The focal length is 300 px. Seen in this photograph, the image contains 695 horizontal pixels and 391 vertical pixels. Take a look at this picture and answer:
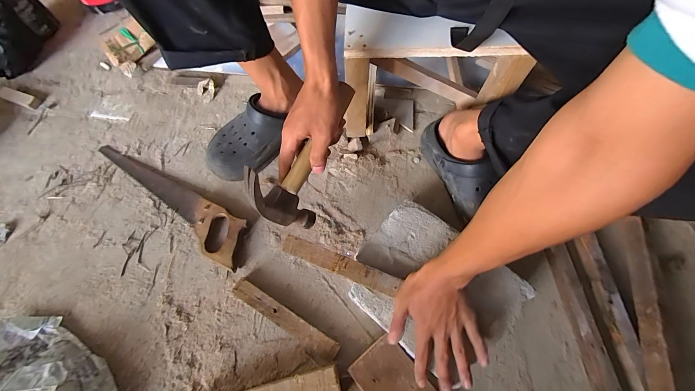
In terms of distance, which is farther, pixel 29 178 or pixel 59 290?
pixel 29 178

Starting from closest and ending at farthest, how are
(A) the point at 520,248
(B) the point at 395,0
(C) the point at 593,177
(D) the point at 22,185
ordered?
1. (C) the point at 593,177
2. (A) the point at 520,248
3. (B) the point at 395,0
4. (D) the point at 22,185

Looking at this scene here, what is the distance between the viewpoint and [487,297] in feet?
1.454

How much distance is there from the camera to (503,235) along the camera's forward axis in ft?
0.853

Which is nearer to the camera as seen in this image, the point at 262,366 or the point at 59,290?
the point at 262,366

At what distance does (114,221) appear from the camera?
0.594m

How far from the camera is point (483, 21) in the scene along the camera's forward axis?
0.336 meters

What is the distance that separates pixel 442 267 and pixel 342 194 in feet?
0.947

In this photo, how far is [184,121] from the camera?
68.6 centimetres

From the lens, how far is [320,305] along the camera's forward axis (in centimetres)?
52.9

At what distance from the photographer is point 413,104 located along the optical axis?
0.674 metres

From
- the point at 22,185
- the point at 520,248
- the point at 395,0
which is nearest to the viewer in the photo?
the point at 520,248

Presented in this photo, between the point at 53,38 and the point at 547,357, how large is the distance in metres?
1.366

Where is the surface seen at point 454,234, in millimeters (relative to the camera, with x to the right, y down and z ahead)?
(180, 65, 497)

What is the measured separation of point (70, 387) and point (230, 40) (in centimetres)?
58.1

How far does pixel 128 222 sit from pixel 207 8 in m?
0.443

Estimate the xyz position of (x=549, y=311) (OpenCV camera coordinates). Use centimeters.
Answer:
(35.1, 20.2, 51.3)

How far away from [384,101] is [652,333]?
61.8cm

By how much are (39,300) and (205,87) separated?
1.738 ft

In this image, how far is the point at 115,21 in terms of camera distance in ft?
2.737

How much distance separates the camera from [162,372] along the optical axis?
49.6cm

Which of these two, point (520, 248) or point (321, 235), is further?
point (321, 235)

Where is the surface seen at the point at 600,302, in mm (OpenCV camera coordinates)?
(431, 182, 502)
